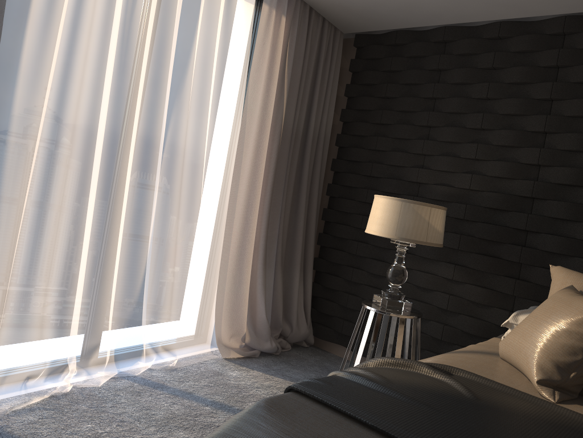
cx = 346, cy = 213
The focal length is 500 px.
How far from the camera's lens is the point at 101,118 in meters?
2.34

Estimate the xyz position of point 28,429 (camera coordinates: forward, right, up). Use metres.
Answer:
(2.06, -1.31, -0.88)

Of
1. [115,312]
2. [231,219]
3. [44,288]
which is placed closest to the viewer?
[44,288]

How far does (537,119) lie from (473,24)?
0.88m

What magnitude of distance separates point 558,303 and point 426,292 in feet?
4.84

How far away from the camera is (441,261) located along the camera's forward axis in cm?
333

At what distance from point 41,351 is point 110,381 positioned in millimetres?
434

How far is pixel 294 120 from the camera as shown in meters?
3.63

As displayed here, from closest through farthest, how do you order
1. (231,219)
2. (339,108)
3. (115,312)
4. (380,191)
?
(115,312), (231,219), (380,191), (339,108)

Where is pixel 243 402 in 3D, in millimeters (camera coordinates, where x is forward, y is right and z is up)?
(2701, -558, -1014)

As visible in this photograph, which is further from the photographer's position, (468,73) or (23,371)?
(468,73)

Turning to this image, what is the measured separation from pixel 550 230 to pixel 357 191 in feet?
4.75

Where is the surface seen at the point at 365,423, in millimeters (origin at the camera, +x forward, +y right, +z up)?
(1296, 49, -541)

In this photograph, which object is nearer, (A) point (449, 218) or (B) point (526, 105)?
(B) point (526, 105)

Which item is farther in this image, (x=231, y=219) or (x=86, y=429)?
(x=231, y=219)

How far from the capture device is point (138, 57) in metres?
2.46

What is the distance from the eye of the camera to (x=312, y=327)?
3942 millimetres

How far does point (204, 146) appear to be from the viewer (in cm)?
296

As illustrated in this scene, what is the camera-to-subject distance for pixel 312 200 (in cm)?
393

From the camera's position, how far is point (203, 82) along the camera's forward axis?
2900 mm

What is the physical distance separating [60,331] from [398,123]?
248cm

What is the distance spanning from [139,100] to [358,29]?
6.51 feet

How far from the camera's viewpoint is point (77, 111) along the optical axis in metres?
2.27
